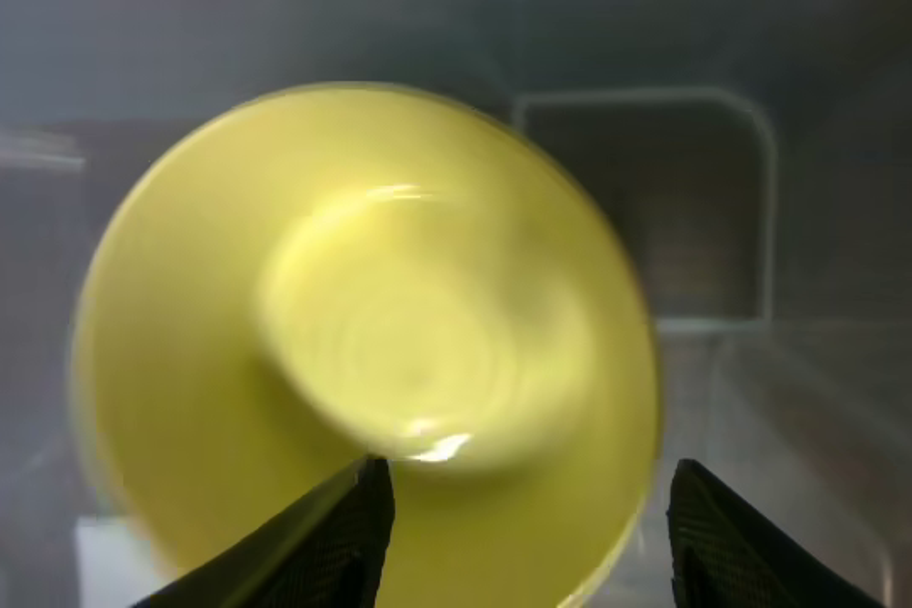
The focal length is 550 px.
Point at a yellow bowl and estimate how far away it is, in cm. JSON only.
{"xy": [218, 330], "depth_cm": 13.8}
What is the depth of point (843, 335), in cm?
16.2
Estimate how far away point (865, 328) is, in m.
0.161
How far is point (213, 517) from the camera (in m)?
0.128
